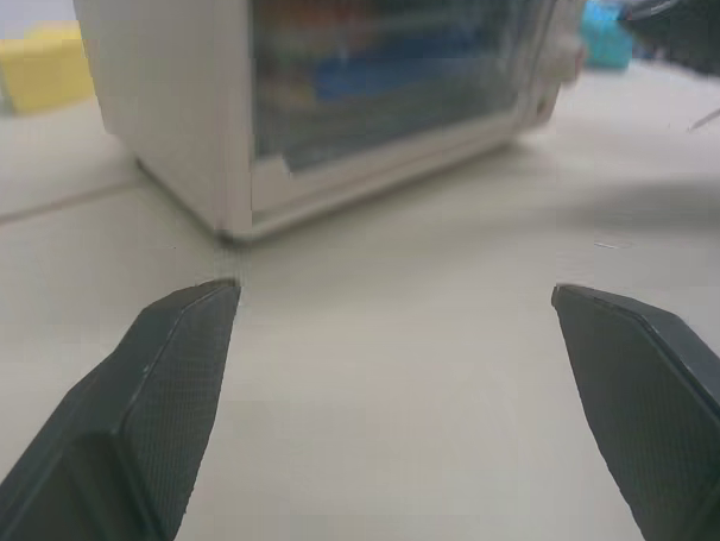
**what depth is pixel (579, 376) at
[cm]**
Somewhere near 9.0 cm.

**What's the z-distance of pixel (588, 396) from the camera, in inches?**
The depth is 3.4 in.

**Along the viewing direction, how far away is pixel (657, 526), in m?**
It's about 0.067 m away.

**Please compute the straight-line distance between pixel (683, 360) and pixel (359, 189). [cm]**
Just about 24.5 cm.

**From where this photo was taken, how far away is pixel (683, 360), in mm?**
Its depth is about 64 mm.

